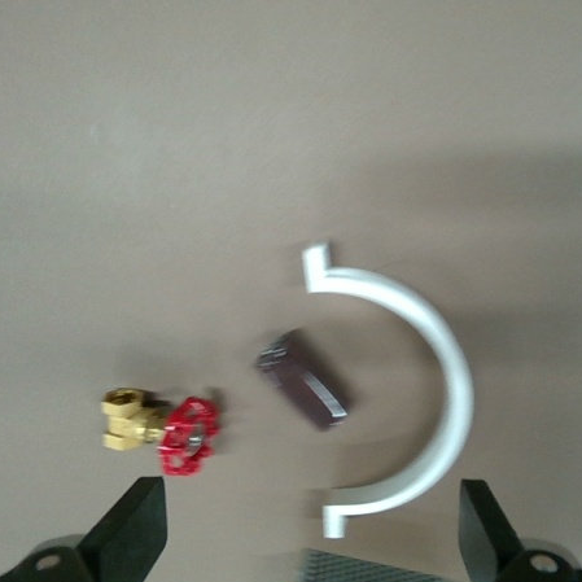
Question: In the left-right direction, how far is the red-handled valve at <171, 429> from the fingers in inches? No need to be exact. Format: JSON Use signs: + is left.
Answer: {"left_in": 4}

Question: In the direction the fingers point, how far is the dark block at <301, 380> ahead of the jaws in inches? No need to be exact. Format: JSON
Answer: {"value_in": 6}

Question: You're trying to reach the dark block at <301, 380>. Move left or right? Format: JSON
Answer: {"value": "left"}

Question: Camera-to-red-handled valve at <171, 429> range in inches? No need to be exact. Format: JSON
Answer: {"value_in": 12}

